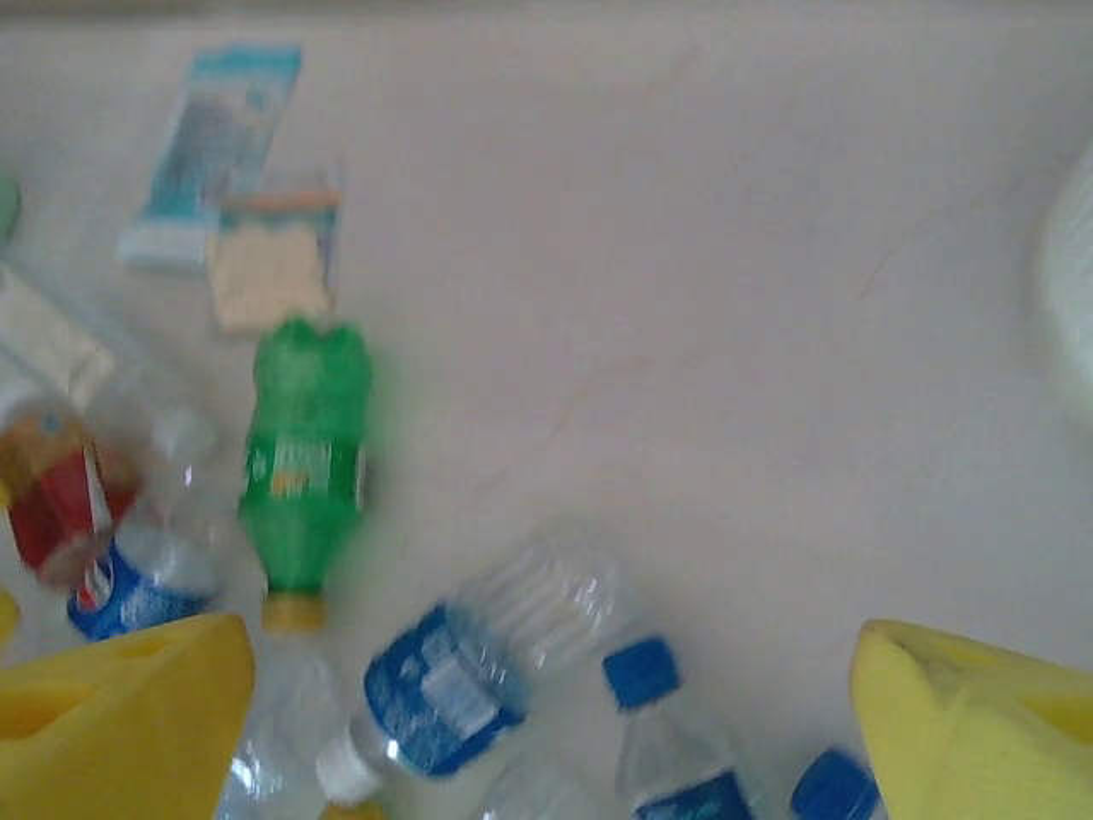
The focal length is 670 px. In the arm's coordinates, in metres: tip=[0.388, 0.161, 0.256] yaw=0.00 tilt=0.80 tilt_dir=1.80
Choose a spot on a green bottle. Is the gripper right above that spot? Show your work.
Green bottle: at (313, 374)
Where the gripper would land: (663, 630)
Gap right in the picture ≈ -0.164 m
Gap up in the picture ≈ 0.121 m
Picture right, in the arm's axes = (cos(yaw), sin(yaw)) = (cos(0.00), sin(0.00)) = (1.000, 0.000)
Picture up, in the arm's axes = (-sin(yaw), cos(yaw)) = (0.000, 1.000)
Move = gap right * picture right + gap up * picture up = -0.164 * (1.000, 0.000) + 0.121 * (0.000, 1.000) = (-0.164, 0.121) m
Goal = tip + move = (0.388, 0.161) + (-0.164, 0.121) = (0.224, 0.282) m
Distance to move = sqrt((-0.164)^2 + 0.121^2) = 0.204 m
Lined up (within 0.02 m)? 0.204 >= 0.02, so no
